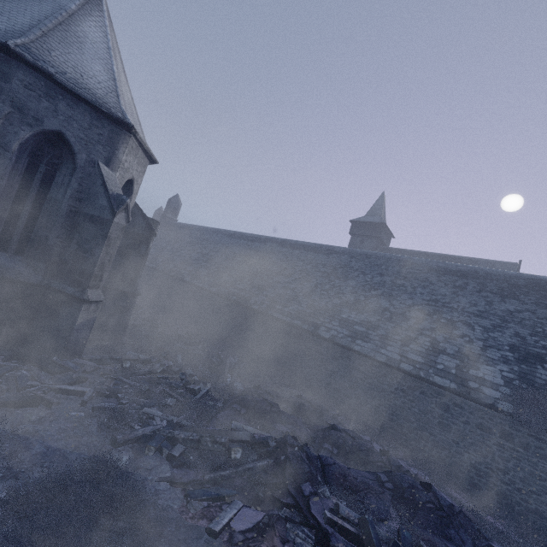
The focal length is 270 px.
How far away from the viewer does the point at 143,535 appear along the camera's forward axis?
3.98m

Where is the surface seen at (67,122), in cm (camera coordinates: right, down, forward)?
(-559, -410, 744)

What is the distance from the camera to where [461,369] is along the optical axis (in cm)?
1017

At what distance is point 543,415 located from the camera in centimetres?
809

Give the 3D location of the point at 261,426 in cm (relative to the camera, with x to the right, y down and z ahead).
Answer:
(-36, 443, 795)

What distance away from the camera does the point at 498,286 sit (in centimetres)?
1377

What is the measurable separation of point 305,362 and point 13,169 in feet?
41.3

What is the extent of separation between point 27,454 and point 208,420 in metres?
3.65

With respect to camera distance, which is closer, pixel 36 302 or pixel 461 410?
pixel 36 302

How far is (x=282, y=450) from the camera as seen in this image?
6.58 m

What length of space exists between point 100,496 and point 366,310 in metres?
12.5

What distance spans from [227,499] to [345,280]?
13.4 metres

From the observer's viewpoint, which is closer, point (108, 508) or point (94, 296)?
point (108, 508)

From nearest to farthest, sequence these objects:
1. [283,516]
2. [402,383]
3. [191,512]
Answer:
[191,512] → [283,516] → [402,383]

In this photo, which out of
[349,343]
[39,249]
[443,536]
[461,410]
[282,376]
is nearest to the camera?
[443,536]

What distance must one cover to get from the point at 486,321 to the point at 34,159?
17.2 m

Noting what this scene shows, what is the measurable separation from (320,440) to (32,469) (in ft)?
21.0

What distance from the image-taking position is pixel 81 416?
626cm

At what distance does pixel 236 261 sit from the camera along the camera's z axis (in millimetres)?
22719

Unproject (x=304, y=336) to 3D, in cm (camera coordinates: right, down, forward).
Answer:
(158, 318, 1383)

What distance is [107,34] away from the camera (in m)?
9.08

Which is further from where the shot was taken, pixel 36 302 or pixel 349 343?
pixel 349 343

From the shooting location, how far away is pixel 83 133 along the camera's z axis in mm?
7758
